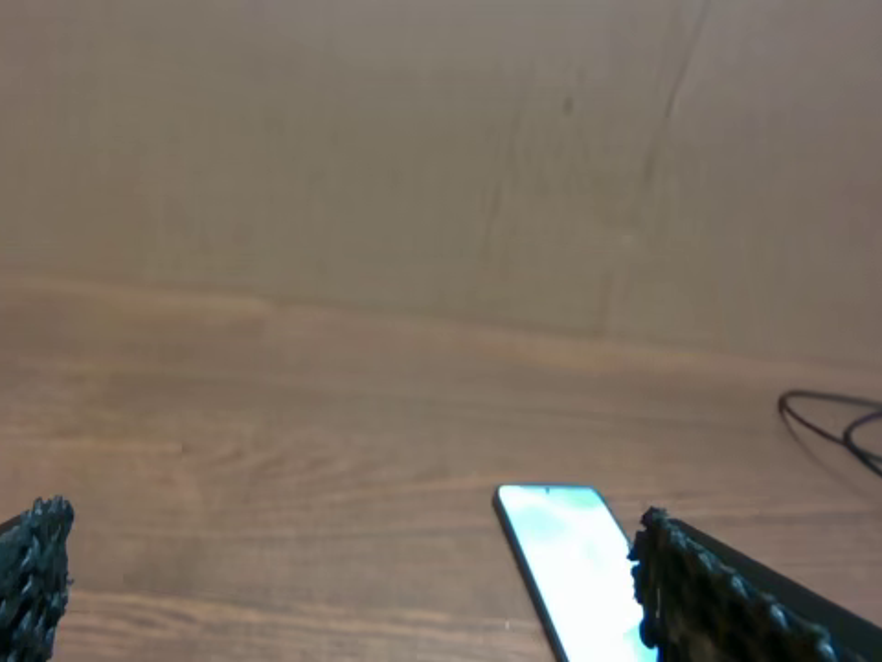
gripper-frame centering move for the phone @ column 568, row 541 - 12.8 cm to the right, then 20.2 cm down
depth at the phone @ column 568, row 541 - 36.3 cm
